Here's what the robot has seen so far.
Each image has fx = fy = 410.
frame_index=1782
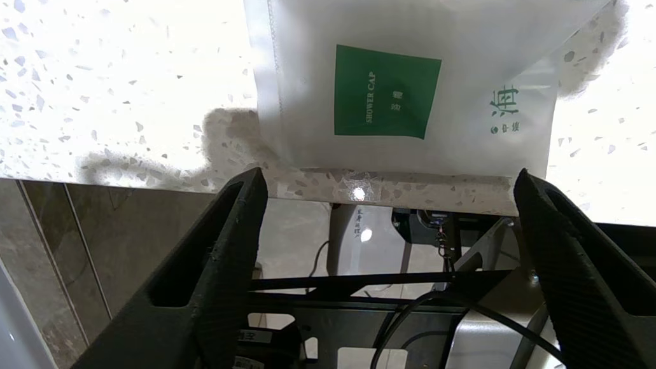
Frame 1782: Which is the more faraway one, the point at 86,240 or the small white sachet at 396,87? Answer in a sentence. The point at 86,240 lies farther out.
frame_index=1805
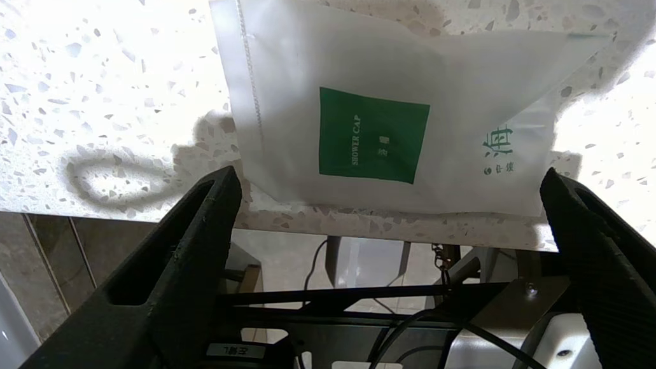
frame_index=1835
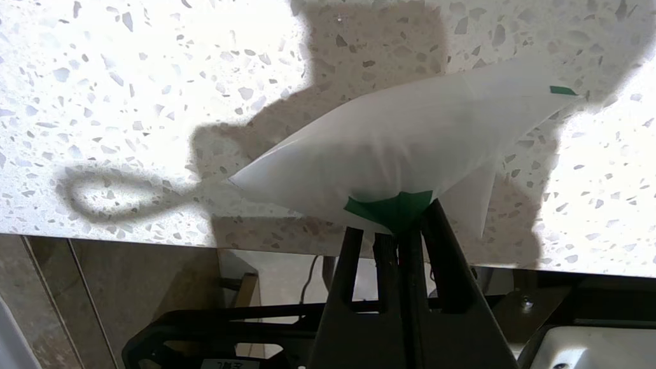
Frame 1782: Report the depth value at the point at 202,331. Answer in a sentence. That's 7.4 centimeters.
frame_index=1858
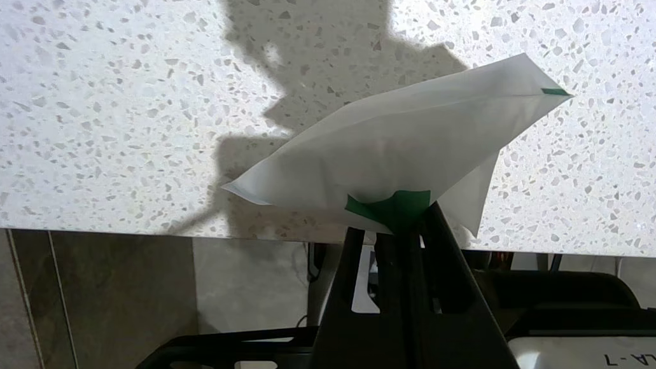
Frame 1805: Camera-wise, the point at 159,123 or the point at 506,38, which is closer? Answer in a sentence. The point at 506,38 sits closer.
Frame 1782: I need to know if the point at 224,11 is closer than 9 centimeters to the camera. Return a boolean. False
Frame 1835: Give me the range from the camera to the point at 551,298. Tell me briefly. Roughly 31.4 centimeters from the viewpoint.
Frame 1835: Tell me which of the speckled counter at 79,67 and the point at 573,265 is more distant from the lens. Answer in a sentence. I'd go with the point at 573,265.
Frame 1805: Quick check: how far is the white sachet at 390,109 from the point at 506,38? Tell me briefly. roughly 3.7 centimeters
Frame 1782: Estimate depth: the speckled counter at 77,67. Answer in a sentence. It's 14.1 centimeters away.
